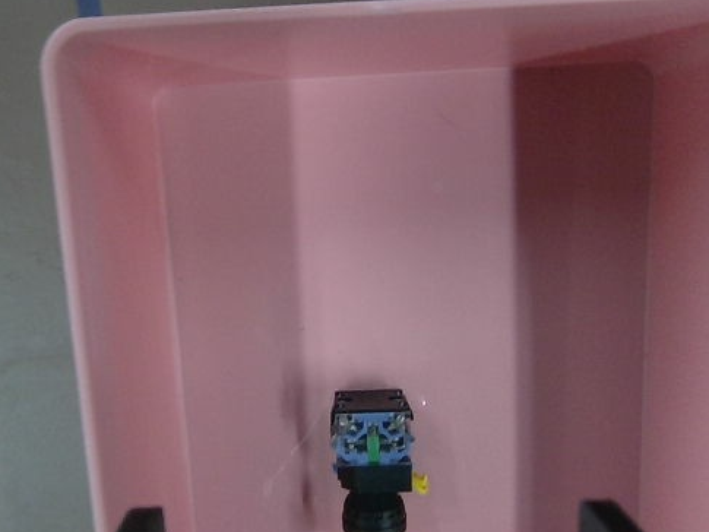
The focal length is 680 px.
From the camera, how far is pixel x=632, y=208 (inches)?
about 12.2 inches
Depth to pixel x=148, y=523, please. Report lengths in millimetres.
about 133 millimetres
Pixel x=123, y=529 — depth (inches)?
about 5.1 inches
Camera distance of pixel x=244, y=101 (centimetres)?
about 29.3 centimetres
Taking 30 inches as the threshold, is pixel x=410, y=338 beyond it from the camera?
no
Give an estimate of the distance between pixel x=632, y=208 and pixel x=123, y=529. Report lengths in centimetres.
about 25.9 centimetres
